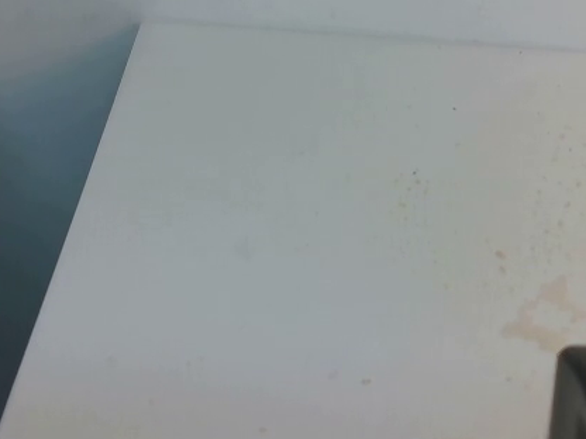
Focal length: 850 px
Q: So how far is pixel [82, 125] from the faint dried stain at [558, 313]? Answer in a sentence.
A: distance from pixel [82, 125] to the faint dried stain at [558, 313] is roughly 0.401 m
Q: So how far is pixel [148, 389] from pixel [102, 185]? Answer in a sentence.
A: distance from pixel [148, 389] to pixel [102, 185] is roughly 0.140 m
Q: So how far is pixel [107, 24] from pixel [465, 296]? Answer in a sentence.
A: distance from pixel [107, 24] to pixel [465, 296] is roughly 0.332 m
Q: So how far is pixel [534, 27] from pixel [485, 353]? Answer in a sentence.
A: distance from pixel [534, 27] to pixel [485, 353] is roughly 0.291 m
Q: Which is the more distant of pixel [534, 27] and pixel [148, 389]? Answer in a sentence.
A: In this photo, of pixel [534, 27] and pixel [148, 389], the more distant one is pixel [534, 27].
